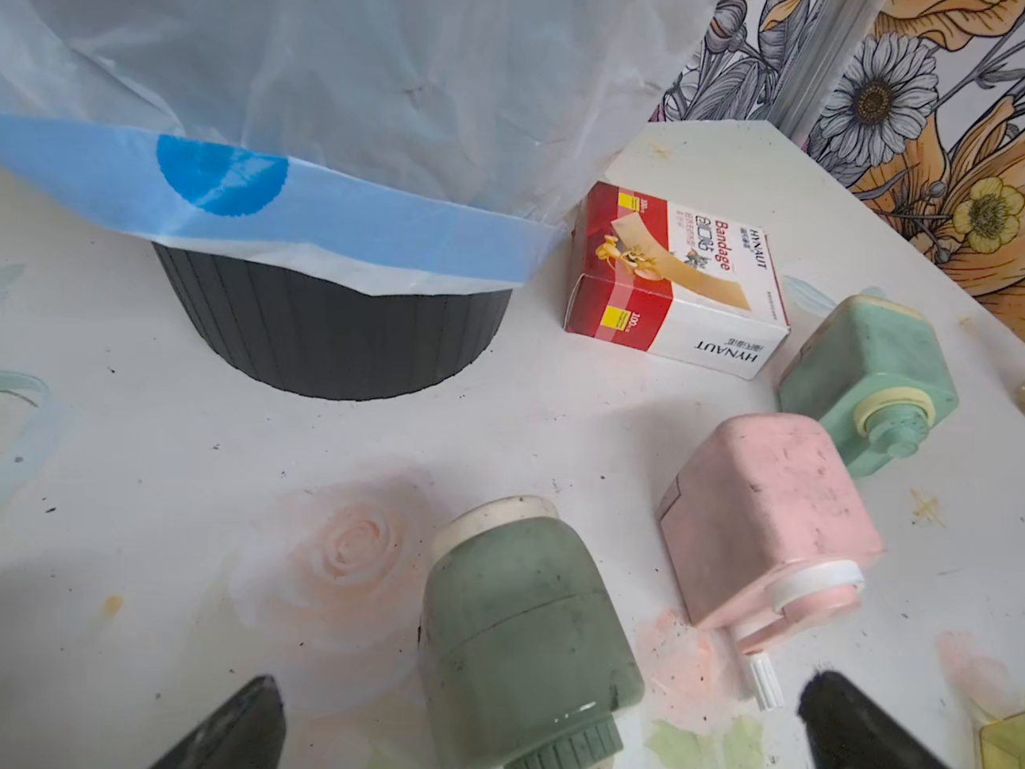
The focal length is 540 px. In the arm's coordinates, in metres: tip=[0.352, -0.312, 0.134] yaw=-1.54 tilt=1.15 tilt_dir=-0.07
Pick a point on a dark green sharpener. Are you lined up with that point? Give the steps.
Dark green sharpener: at (533, 630)
Going straight down, the gripper lands at: (505, 755)
Error right in the image: about 0.005 m
Error up in the image: about 0.027 m
Image right, in the arm's axes = (cos(yaw), sin(yaw)) = (cos(-1.54), sin(-1.54)) = (0.031, -1.000)
Image up, in the arm's axes = (-sin(yaw), cos(yaw)) = (1.000, 0.031)
Move = error right * image right + error up * image up = 0.005 * (0.031, -1.000) + 0.027 * (1.000, 0.031) = (0.027, -0.004) m
Target = tip + move = (0.352, -0.312) + (0.027, -0.004) = (0.379, -0.316) m
Distance to move = sqrt(0.027^2 + (-0.004)^2) = 0.027 m
Lined up (within 0.02 m)? 0.027 >= 0.02, so no
